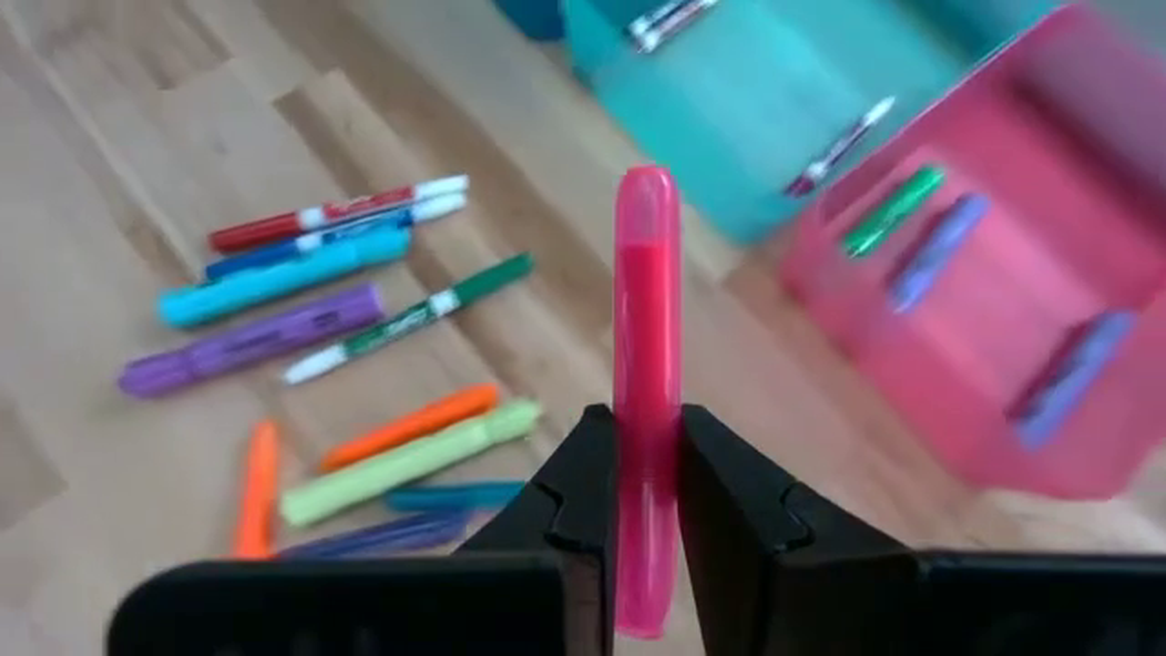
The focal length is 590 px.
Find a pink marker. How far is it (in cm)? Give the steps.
Pixel: (645, 328)
Edges: (614, 401), (680, 401)
Span in the image = 680 - 614 = 66 px
True span ≈ 1.1 cm
Distance = focal length × true span / span in the image = 590 × 1.1 / 66 = 9.8 cm
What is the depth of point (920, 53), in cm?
41.1
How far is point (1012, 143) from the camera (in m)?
0.395
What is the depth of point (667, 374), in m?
0.095
